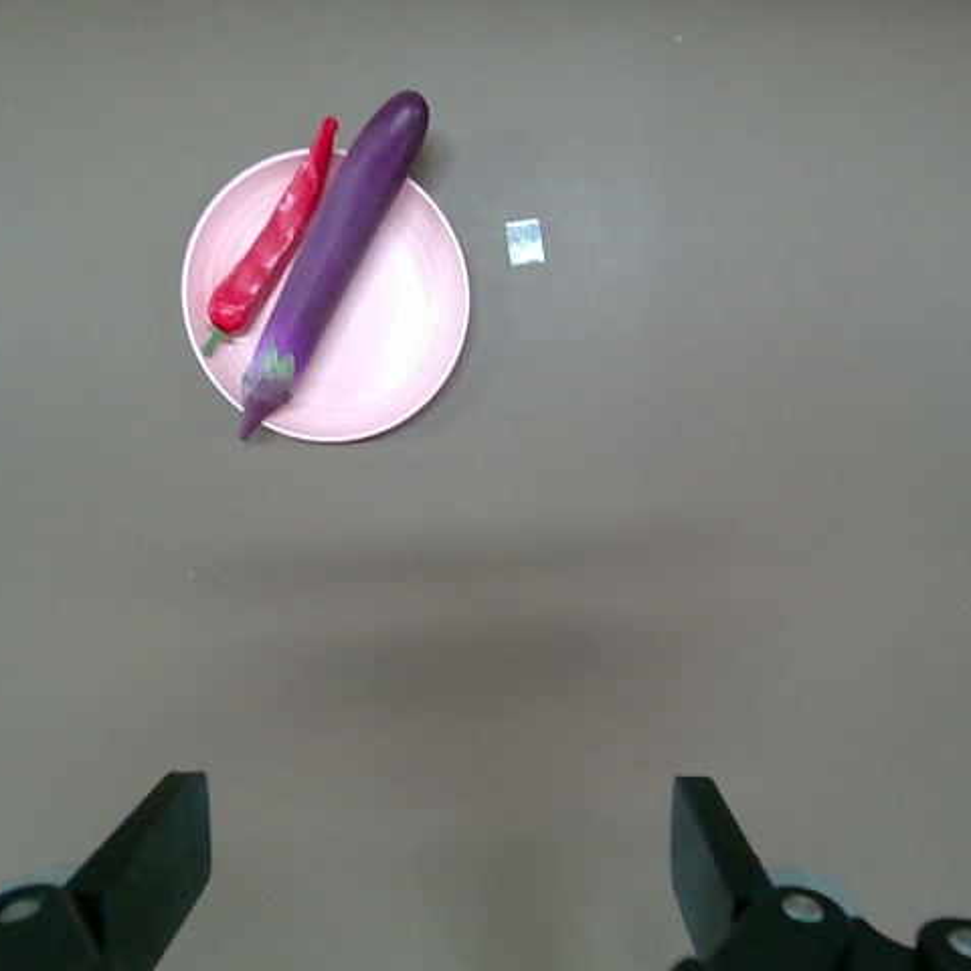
1. Are my finger tips less than 58 centimetres off from the purple eggplant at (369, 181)?
A. Yes B. No
A
